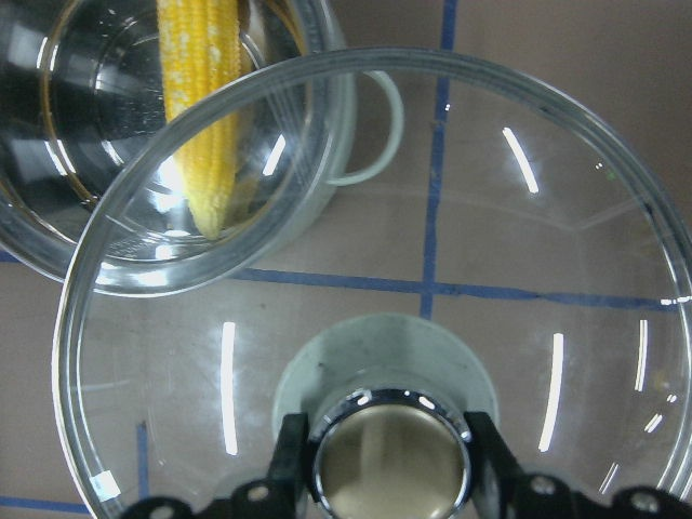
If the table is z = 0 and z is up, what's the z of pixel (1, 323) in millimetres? 0 millimeters
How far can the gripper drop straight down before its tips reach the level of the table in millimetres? 264 millimeters
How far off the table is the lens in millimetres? 412 millimeters
